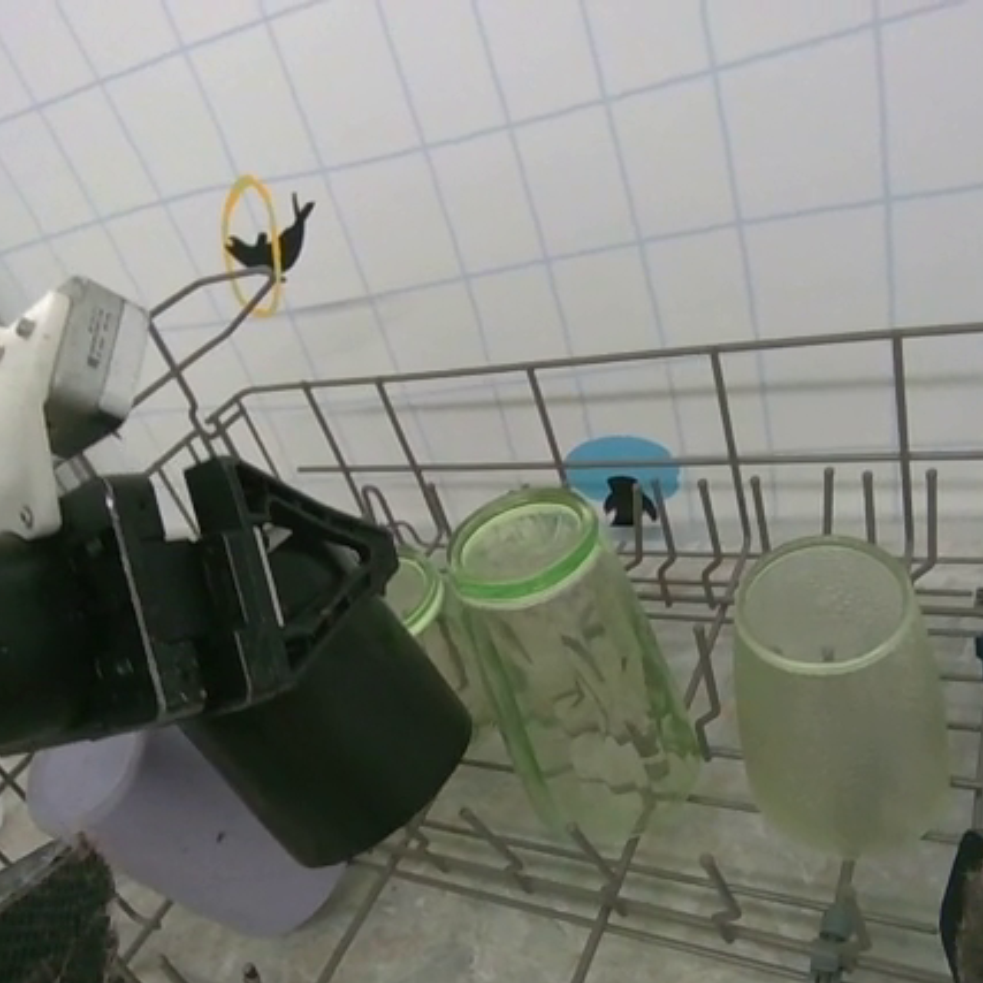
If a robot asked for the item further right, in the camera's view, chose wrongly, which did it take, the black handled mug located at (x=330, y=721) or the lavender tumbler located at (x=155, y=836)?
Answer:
the lavender tumbler
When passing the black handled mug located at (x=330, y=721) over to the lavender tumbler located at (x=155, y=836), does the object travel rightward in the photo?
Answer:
no
